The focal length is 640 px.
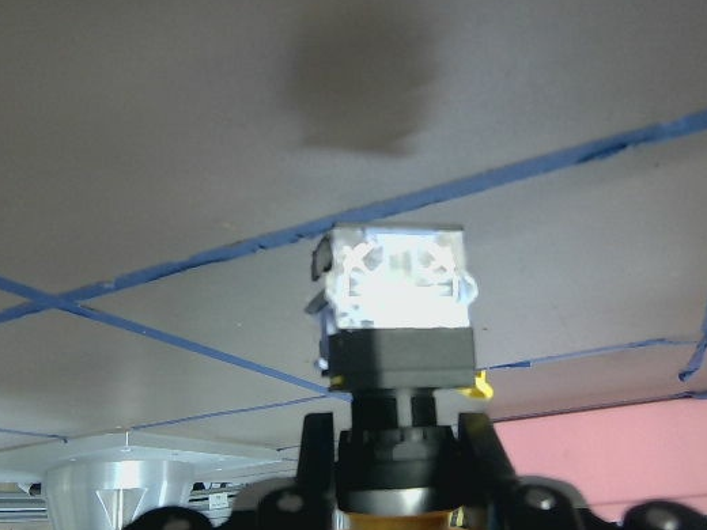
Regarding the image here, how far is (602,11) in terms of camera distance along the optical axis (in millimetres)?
125

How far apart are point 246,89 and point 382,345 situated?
63 mm

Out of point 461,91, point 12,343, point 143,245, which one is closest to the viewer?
point 461,91

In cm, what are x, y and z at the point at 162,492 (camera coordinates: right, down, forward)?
(-18.7, 22.3, 61.5)

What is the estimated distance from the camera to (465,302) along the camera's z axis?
0.139 metres

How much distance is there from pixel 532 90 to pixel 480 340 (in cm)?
21.5

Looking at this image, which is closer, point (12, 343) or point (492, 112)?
point (492, 112)

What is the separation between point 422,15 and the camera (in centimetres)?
12.3

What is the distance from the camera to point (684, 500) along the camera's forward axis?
1.797ft

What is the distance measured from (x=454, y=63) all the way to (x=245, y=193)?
0.072 m

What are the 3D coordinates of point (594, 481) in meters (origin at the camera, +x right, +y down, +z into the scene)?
(0.222, 0.199, 0.579)

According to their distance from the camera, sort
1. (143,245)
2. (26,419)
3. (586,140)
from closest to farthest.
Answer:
(586,140)
(143,245)
(26,419)

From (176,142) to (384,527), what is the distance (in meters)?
0.101

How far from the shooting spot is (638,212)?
8.25 inches

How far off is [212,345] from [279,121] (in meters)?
0.188

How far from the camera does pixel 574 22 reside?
0.127m

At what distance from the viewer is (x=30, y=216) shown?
0.183m

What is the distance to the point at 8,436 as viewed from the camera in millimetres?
497

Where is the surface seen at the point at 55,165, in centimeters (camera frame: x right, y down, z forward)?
(-7.5, -2.5, 15.9)

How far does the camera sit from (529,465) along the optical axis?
1.985ft

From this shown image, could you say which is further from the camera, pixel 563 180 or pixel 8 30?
pixel 563 180

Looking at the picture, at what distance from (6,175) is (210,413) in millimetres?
345

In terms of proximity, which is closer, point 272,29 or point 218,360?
point 272,29
